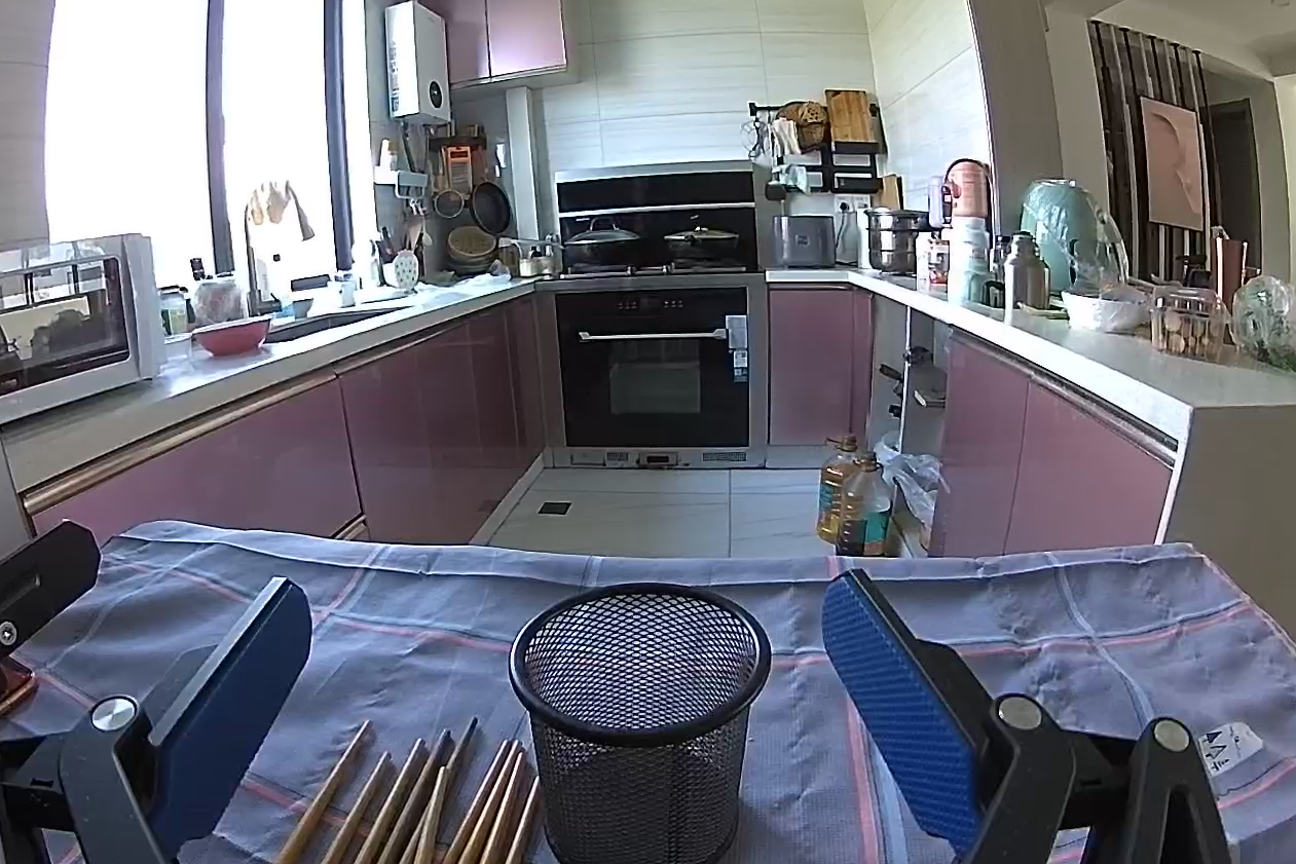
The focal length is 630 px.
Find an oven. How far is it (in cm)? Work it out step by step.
Position in the image: (659, 362)
Edges: (550, 373), (764, 369)
Span in pixels = √((764 - 550)² + (373 - 369)²) = 214 px
Real span ≈ 86.0 cm
Distance from the camera = focal length × real span / span in pixels = 630 × 86.0 / 214 = 253.2 cm
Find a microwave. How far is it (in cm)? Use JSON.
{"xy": [65, 315], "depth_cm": 72.8}
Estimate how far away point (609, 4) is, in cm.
260.7
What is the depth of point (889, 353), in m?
1.821
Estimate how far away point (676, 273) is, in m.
2.361
